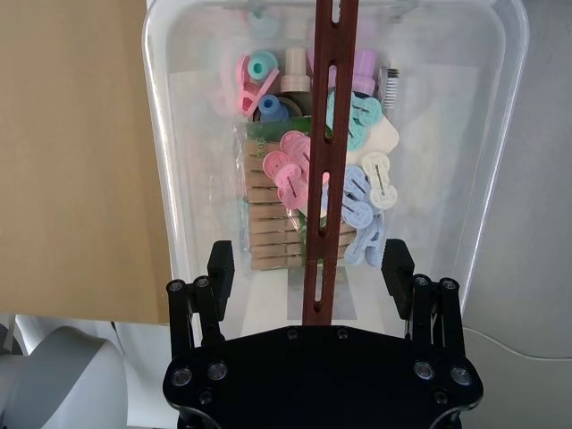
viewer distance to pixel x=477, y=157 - 367mm.
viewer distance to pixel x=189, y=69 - 345mm.
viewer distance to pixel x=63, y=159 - 406mm.
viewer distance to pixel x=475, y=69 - 336mm.
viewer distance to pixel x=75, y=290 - 479mm.
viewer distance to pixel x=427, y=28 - 321mm.
